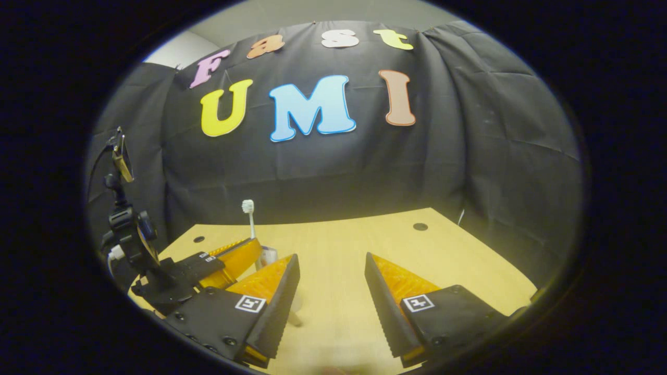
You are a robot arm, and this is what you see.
* **Distance (the point at (x=394, y=268), the point at (x=234, y=83)) (m):** 1.042
* **closer one (the point at (x=227, y=207), the light wooden table at (x=338, y=245)):** light wooden table at (x=338, y=245)
* **the point at (x=311, y=240) observed depth (m):** 0.487
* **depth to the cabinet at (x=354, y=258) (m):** Not found
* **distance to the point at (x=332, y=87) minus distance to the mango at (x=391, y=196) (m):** Not in frame
